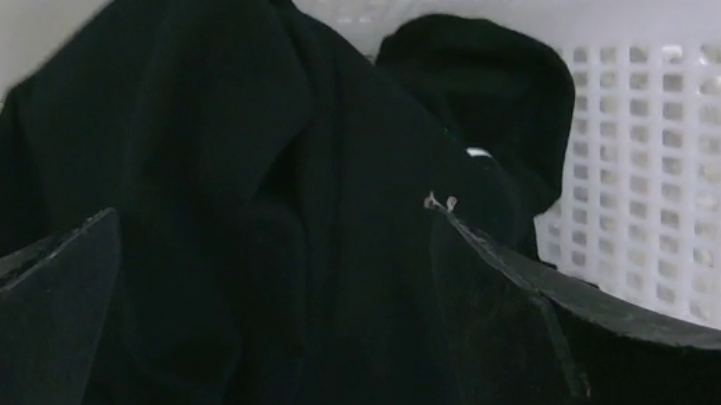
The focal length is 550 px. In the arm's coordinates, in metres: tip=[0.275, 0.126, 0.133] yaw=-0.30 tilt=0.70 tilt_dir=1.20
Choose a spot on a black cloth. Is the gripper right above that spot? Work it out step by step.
Black cloth: pixel (267, 164)
Spot straight below the gripper: (272, 211)
Error right in the image ~ -0.001 m
Error up in the image ~ 0.013 m
Image right, in the arm's axes = (cos(yaw), sin(yaw)) = (cos(-0.30), sin(-0.30)) = (0.955, -0.296)
Image up, in the arm's axes = (-sin(yaw), cos(yaw)) = (0.296, 0.955)
Move = error right * image right + error up * image up = -0.001 * (0.955, -0.296) + 0.013 * (0.296, 0.955) = (0.003, 0.013) m
New position = tip + move = (0.275, 0.126) + (0.003, 0.013) = (0.278, 0.139) m
Length of the move = sqrt(0.003**2 + 0.013**2) = 0.013 m
Lined up (within 0.02 m)? 0.013 < 0.02, so yes
